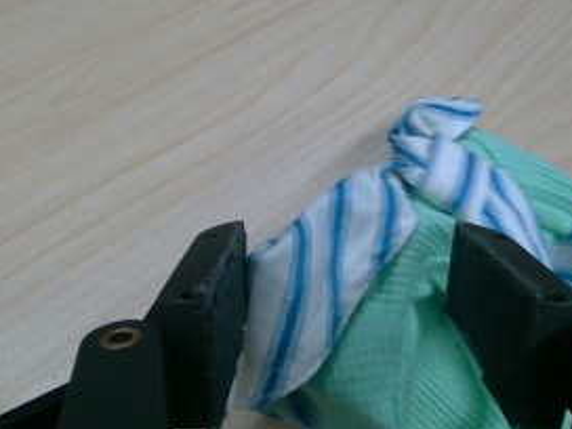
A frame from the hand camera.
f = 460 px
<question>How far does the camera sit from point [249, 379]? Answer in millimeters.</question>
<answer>106 mm</answer>
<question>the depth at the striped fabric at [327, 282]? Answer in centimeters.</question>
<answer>10.7 cm</answer>
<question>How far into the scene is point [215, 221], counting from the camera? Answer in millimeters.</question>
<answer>179 mm</answer>
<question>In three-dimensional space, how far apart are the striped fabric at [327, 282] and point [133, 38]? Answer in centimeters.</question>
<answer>17.8 cm</answer>
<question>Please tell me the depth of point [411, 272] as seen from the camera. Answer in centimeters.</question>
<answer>12.0 cm</answer>
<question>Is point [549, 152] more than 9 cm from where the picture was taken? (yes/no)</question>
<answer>yes</answer>
